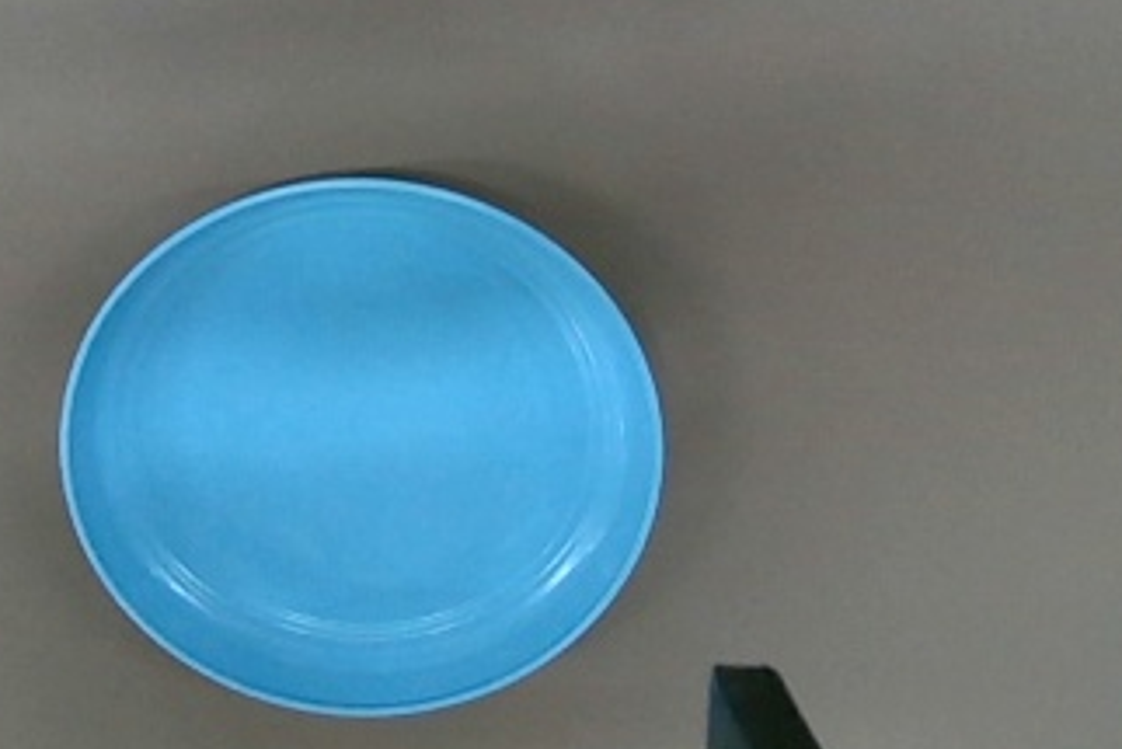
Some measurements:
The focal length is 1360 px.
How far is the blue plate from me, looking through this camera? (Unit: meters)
Maybe 0.462 m.
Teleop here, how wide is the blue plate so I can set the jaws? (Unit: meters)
It's about 0.195 m across.
